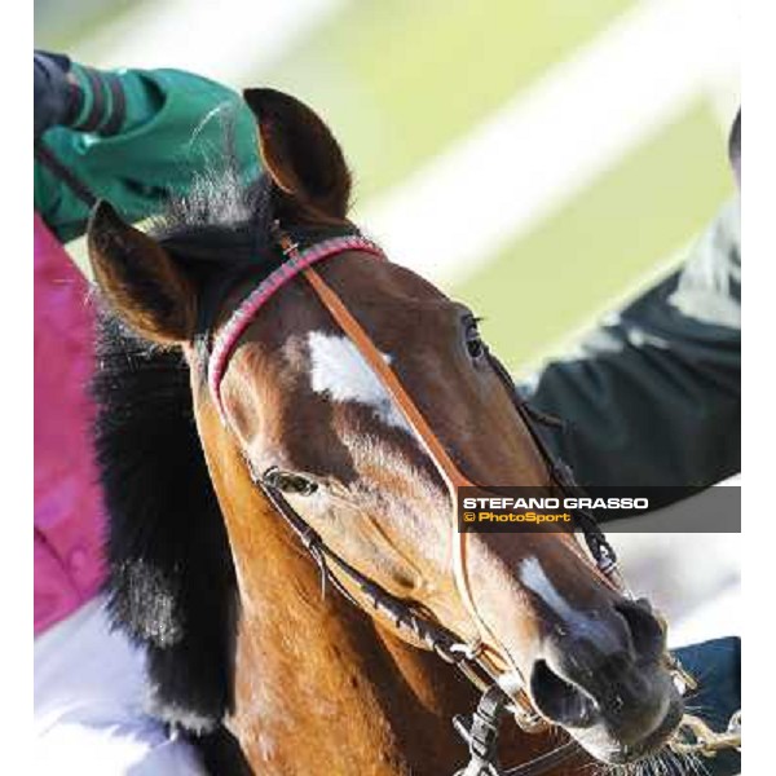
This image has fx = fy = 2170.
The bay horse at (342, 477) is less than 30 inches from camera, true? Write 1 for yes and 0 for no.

0

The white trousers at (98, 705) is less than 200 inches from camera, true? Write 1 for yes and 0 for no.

1

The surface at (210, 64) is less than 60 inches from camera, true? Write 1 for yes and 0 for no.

0

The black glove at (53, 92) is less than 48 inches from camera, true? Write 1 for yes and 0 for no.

0

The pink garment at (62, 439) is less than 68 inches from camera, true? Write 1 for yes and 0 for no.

0

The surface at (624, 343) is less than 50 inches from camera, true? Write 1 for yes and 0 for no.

0

